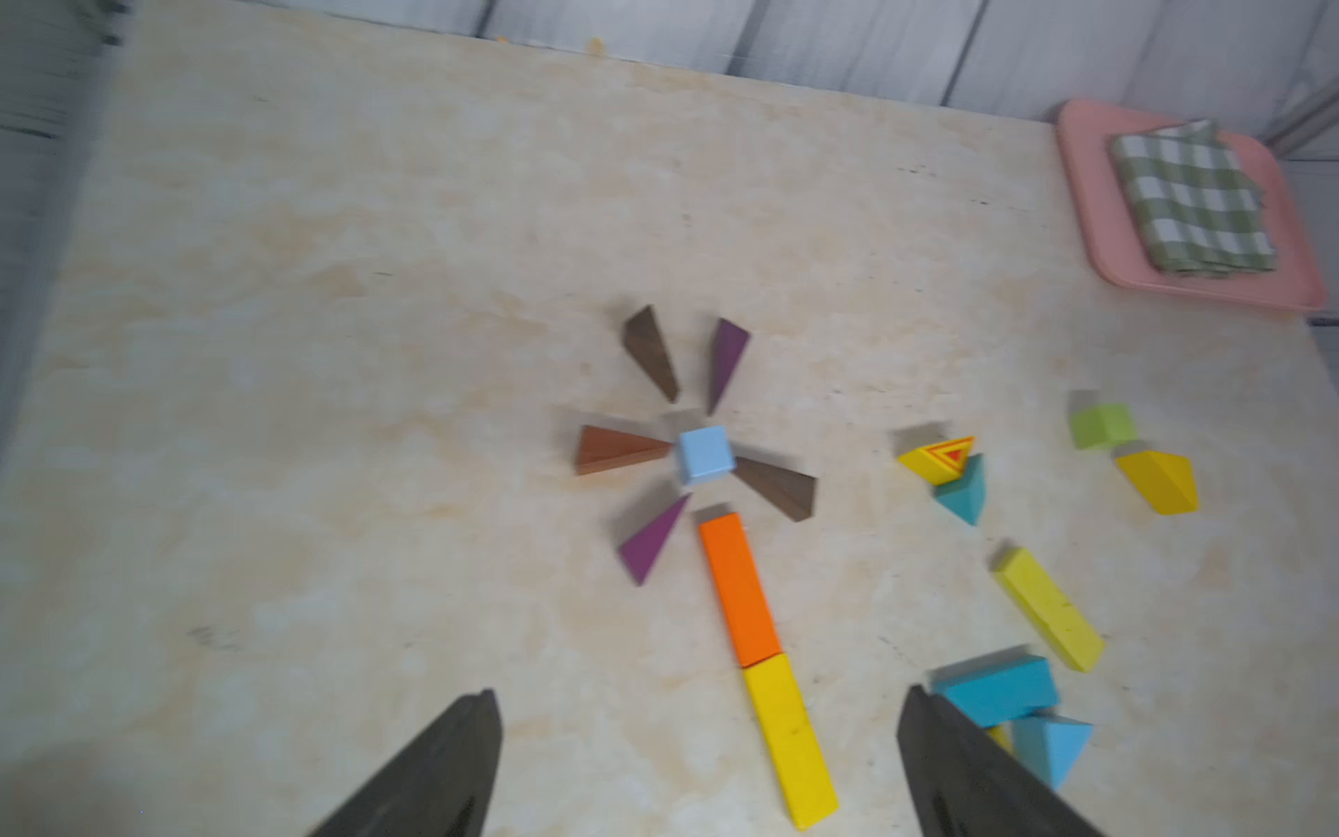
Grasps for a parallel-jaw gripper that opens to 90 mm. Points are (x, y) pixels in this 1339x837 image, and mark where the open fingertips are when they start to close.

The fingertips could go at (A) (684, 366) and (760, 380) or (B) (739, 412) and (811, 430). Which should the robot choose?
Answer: A

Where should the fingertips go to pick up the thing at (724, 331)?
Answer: [[697, 370], [748, 377]]

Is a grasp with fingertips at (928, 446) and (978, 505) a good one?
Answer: No

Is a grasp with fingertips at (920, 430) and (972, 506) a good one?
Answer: No

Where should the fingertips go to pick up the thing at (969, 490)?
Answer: [[928, 503], [962, 435]]

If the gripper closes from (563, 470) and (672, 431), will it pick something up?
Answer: No

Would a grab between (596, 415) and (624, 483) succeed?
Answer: Yes

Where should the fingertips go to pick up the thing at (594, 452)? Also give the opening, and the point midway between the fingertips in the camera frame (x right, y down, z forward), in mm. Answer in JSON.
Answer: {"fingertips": [[615, 421], [627, 481]], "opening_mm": 40, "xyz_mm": [-43, 5, 318]}

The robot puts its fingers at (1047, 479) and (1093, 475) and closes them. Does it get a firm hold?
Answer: No

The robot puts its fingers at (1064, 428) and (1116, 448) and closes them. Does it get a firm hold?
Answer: Yes

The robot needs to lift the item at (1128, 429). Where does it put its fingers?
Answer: [[1080, 402], [1110, 458]]

